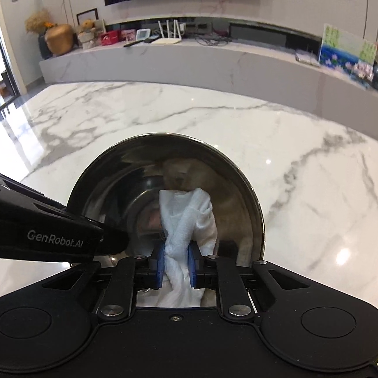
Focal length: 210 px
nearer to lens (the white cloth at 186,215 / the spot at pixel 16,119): The white cloth at 186,215.
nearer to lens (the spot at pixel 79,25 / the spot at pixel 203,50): The spot at pixel 203,50.
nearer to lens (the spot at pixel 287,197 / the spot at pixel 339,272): The spot at pixel 339,272.
